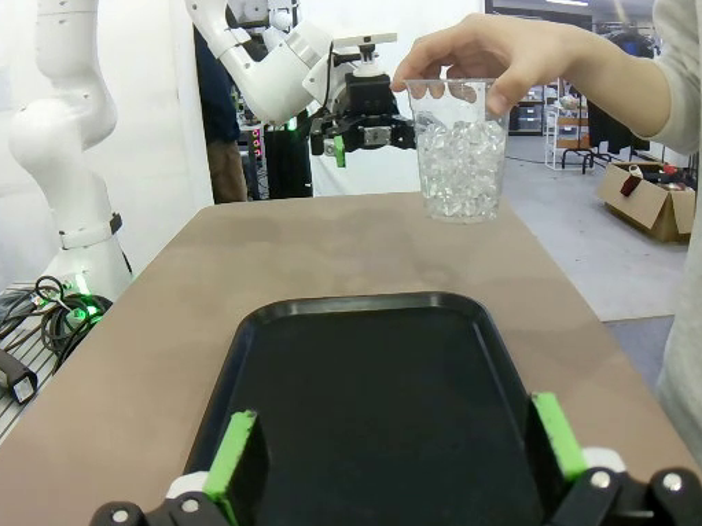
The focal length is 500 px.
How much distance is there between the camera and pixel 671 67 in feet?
1.199

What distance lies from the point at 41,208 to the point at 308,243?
184.8 cm

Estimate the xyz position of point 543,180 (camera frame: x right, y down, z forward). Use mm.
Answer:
(1660, -707, 4072)

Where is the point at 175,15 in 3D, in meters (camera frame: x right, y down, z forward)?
(-0.651, -0.917, 1.629)

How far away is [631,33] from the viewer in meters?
3.243

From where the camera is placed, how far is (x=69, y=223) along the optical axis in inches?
29.98

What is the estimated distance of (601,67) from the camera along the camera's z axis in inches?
13.76

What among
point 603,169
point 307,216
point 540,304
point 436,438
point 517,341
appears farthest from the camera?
point 603,169

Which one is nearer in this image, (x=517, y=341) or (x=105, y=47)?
(x=517, y=341)

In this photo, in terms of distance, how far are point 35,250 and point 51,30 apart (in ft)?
5.798

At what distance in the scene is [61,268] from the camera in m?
0.781

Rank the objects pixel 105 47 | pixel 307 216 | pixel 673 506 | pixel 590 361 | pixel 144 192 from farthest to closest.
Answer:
1. pixel 144 192
2. pixel 105 47
3. pixel 307 216
4. pixel 590 361
5. pixel 673 506

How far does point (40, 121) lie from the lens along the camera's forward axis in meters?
0.635

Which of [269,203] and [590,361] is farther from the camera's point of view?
[269,203]

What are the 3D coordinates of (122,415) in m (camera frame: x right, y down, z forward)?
(-0.199, 0.134, 0.393)

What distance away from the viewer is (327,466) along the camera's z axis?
1.085 feet

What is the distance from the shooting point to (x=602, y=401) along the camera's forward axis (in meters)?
0.351

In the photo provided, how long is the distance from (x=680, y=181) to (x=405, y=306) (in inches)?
136.30

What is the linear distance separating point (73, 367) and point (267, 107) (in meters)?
0.449

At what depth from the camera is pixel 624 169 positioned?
308.2cm

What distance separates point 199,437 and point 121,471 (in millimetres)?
70

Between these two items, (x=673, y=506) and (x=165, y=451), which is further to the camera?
(x=165, y=451)

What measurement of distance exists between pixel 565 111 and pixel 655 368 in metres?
3.540
